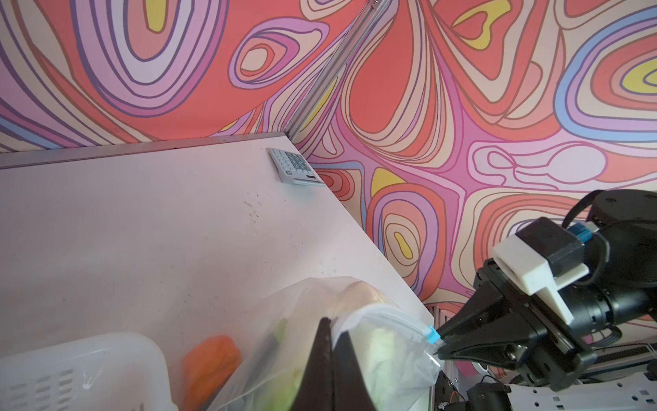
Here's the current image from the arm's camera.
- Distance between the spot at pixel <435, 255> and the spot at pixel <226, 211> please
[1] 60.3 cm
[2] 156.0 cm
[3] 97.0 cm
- [1]
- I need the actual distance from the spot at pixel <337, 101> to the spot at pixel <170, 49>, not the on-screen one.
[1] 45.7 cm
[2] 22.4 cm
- [1]
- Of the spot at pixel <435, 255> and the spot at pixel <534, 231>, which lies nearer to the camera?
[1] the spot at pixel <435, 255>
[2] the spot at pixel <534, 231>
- [2]
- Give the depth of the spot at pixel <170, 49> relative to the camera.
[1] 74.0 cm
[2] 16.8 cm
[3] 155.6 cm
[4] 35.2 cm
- [4]
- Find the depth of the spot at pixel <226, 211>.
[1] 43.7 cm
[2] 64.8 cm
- [1]
